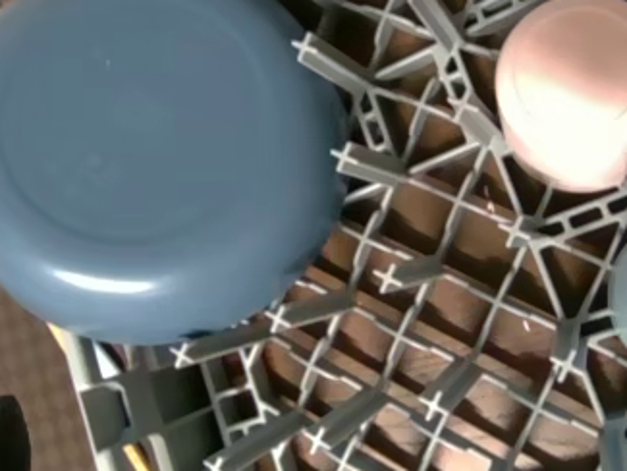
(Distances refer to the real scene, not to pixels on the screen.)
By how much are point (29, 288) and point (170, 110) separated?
100 mm

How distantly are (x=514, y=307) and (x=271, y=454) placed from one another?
16.6cm

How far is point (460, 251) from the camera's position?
12.82 inches

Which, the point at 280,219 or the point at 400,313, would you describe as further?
the point at 400,313

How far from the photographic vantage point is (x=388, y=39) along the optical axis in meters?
0.337

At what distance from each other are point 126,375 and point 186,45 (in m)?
0.167

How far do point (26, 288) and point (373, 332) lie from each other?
0.174 m

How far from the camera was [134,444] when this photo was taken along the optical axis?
1.051ft

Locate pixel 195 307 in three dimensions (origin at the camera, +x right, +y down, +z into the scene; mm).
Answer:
(-52, 32, 286)

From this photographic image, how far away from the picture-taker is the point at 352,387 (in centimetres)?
34.9

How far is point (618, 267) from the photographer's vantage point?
266mm

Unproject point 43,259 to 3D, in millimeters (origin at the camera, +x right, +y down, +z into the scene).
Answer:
(-114, 10, 275)

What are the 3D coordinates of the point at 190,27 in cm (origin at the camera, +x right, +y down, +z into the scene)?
(-5.6, -9.4, 28.6)

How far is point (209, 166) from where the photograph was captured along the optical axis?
0.279m

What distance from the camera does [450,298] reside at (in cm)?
33.0

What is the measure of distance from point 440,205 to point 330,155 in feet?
0.238

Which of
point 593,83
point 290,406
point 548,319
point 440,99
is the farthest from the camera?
point 290,406

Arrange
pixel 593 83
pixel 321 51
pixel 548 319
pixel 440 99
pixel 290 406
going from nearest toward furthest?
1. pixel 593 83
2. pixel 321 51
3. pixel 548 319
4. pixel 440 99
5. pixel 290 406

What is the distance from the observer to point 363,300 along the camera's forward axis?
0.348 m

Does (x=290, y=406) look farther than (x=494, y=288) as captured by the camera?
Yes

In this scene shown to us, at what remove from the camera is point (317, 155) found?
0.950 ft

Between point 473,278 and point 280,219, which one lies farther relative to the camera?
point 473,278

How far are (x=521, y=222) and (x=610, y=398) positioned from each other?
0.314 ft
